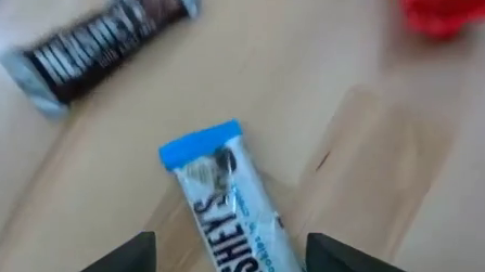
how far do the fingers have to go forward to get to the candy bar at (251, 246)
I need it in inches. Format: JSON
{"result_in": 0.5}
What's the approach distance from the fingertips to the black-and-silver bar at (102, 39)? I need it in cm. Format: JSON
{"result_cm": 5.9}
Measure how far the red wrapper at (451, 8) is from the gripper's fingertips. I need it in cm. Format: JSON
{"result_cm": 11.7}
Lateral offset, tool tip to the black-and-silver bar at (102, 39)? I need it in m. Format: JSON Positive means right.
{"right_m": -0.051}
